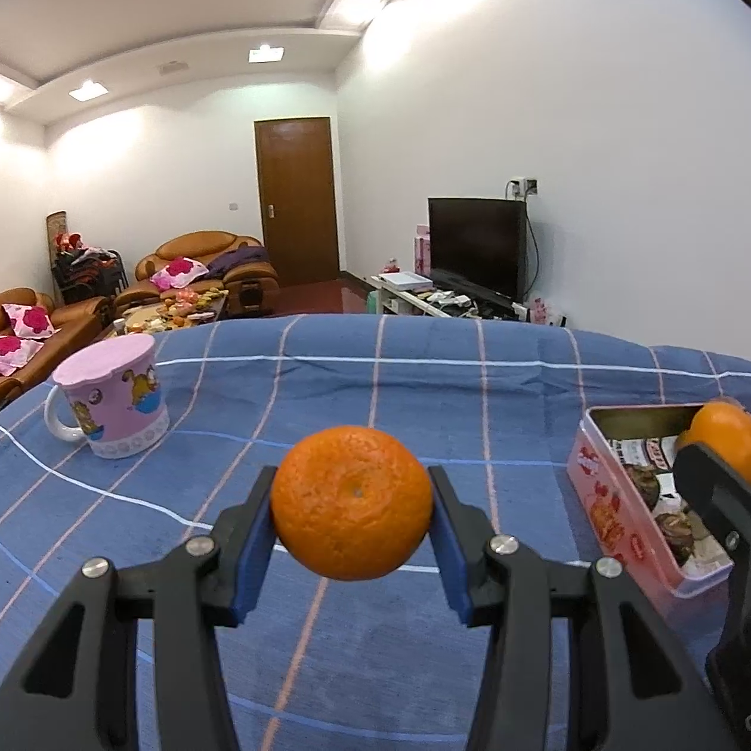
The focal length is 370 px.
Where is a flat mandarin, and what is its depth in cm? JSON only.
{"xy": [352, 504], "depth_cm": 8.9}
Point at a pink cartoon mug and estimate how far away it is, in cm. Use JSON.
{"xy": [115, 405], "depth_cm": 24.9}
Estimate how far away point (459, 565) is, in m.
0.073
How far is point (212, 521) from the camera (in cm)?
20.5
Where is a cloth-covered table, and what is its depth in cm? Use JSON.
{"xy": [303, 650], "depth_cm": 13.4}
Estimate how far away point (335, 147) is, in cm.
369.9
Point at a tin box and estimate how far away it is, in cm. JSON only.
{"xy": [607, 513], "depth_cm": 16.4}
